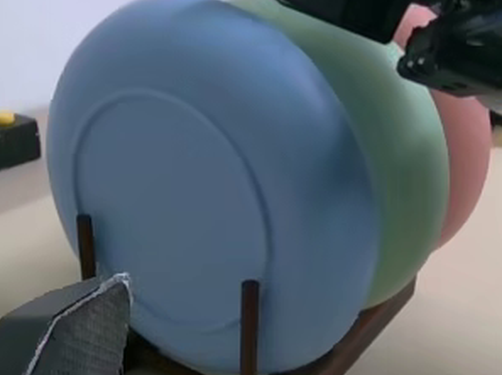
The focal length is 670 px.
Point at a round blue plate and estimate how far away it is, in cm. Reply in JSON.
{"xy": [201, 142], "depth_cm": 27.1}
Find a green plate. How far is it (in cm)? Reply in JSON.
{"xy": [392, 115], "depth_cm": 30.5}
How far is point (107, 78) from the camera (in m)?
0.29
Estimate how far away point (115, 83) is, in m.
0.29
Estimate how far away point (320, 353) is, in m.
0.30
